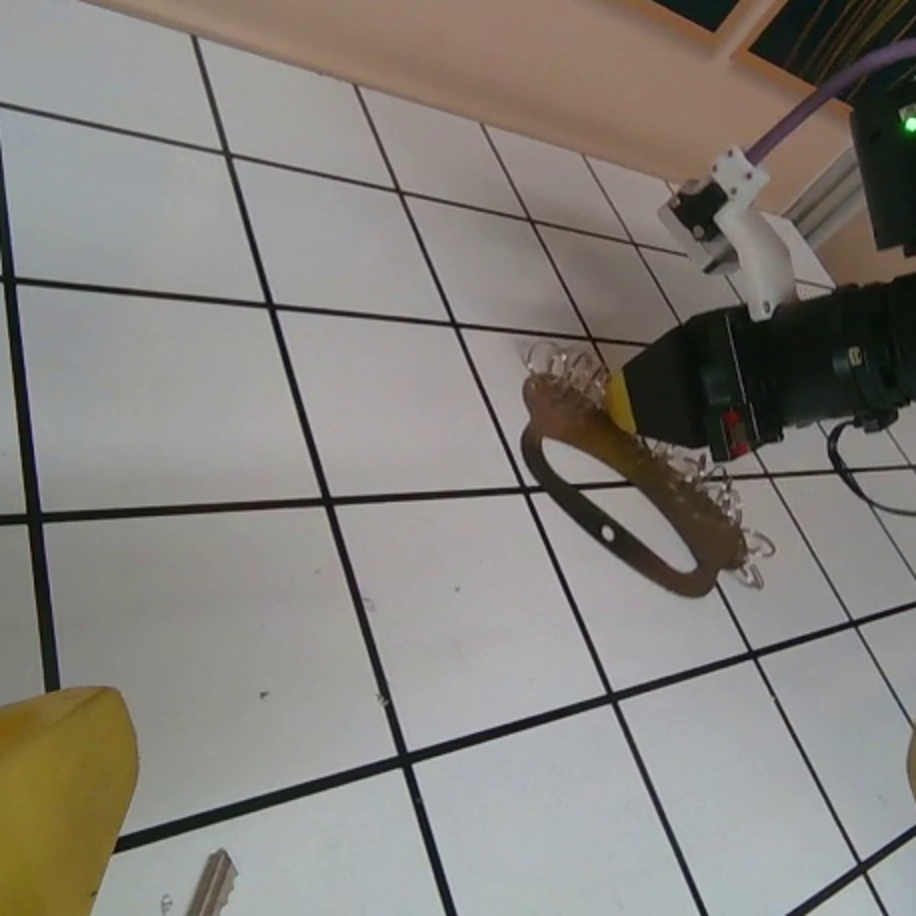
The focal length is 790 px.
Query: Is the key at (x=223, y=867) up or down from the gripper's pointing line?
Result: down
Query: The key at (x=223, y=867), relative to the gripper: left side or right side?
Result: left
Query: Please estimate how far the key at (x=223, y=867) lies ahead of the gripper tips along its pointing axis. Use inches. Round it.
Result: 3 inches
